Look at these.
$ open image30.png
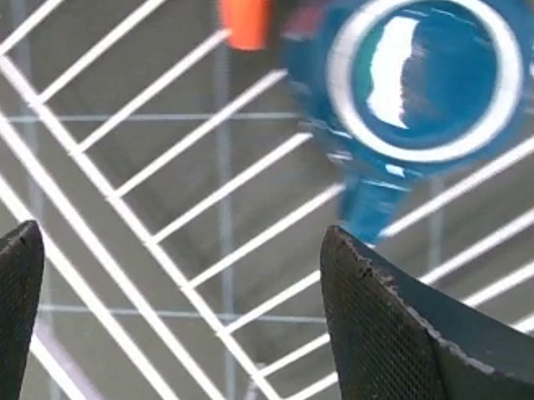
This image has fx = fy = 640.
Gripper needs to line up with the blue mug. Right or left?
right
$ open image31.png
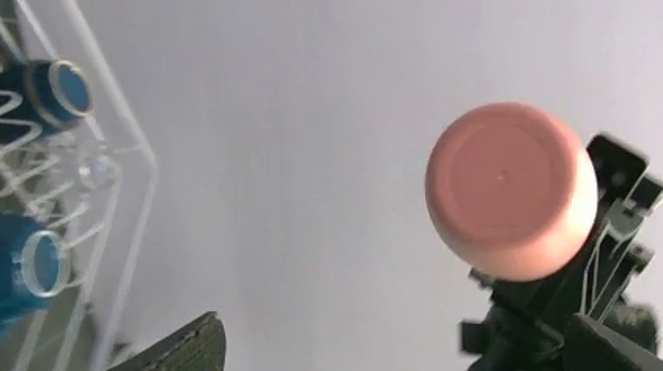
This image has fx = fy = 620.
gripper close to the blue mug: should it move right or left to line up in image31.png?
left
